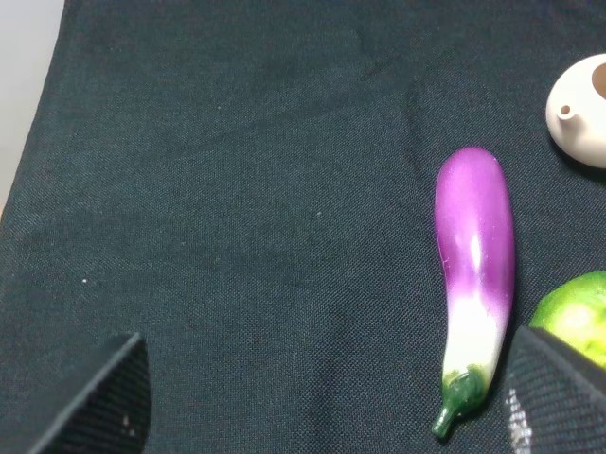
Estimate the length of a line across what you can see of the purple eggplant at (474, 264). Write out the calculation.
True size: about 17.7 cm
Opposite edges: (473, 409), (475, 148)
Apparent size = sqrt((475 - 473)^2 + (409 - 148)^2) = 261 px
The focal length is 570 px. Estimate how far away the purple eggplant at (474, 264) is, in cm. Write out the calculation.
Depth = focal length * true size / apparent size = 570 * 17.7 / 261 = 38.7 cm
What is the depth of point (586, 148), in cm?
40.9
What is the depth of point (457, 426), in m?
0.341
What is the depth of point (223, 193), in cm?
43.3
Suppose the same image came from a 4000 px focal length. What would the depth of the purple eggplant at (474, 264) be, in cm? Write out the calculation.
Depth = focal length * true size / apparent size = 4000 * 17.7 / 261 = 271.3 cm
